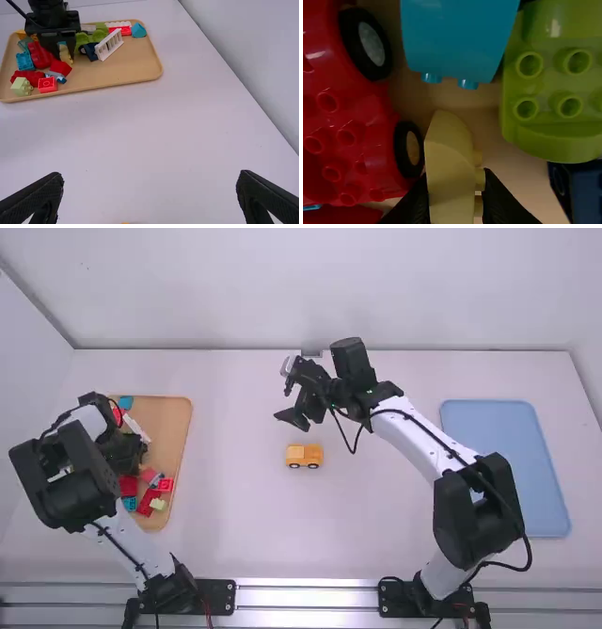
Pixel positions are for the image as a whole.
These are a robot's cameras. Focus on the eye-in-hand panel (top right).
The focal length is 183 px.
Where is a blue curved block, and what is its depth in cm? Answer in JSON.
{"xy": [457, 37], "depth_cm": 5.5}
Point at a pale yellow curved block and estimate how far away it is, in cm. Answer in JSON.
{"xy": [450, 182], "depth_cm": 7.4}
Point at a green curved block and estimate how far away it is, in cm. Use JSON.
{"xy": [527, 132], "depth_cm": 7.0}
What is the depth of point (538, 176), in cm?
10.9
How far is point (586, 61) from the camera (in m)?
0.06
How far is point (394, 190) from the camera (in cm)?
7.7
